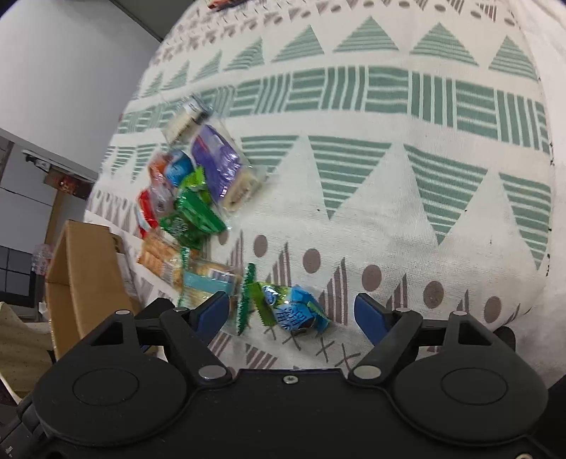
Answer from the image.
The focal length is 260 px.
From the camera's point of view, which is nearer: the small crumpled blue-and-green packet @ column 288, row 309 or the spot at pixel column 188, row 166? the small crumpled blue-and-green packet @ column 288, row 309
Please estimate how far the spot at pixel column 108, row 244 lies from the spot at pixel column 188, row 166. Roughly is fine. 16 cm
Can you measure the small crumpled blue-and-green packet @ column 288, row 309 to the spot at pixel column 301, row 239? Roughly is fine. 6 cm
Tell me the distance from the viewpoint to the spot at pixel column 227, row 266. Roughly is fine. 20 cm
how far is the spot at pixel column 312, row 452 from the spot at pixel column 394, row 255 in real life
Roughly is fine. 14 cm
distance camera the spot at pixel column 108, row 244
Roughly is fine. 29 cm
